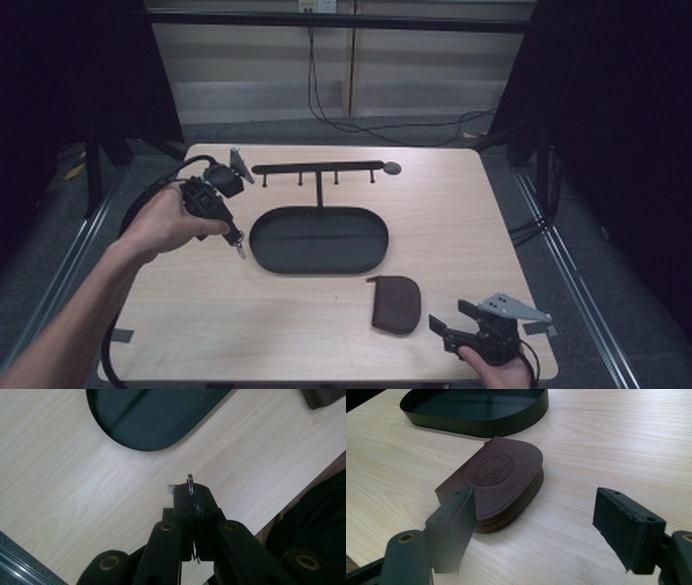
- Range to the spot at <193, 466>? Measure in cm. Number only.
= 27.6
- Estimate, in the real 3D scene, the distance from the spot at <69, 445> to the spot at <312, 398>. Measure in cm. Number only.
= 36.5
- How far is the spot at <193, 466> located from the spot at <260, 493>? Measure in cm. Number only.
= 12.2
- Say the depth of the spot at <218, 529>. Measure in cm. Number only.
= 7.1
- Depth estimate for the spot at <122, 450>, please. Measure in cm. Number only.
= 26.4
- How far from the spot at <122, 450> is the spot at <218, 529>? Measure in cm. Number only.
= 22.6
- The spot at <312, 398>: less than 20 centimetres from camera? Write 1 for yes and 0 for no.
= 0
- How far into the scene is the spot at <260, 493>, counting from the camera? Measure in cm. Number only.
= 29.0
